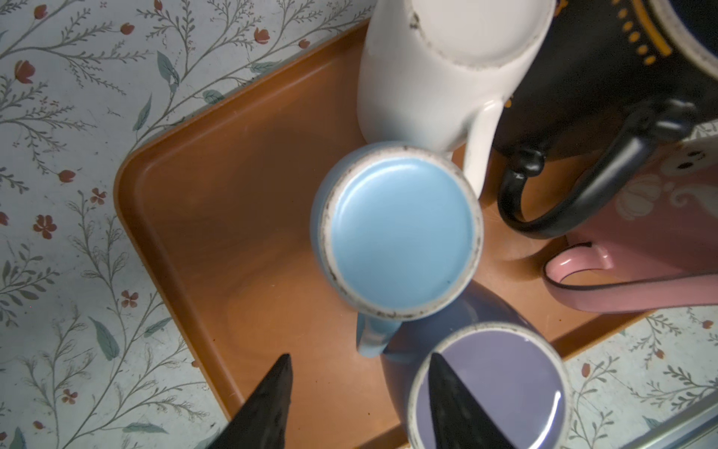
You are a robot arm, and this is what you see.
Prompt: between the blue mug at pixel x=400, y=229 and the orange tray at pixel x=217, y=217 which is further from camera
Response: The orange tray.

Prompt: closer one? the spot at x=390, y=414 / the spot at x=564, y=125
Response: The spot at x=564, y=125.

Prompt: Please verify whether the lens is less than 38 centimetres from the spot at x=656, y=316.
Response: Yes.

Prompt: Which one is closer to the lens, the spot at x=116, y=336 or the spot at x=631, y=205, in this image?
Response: The spot at x=631, y=205.

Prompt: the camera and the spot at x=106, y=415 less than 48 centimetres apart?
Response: Yes.

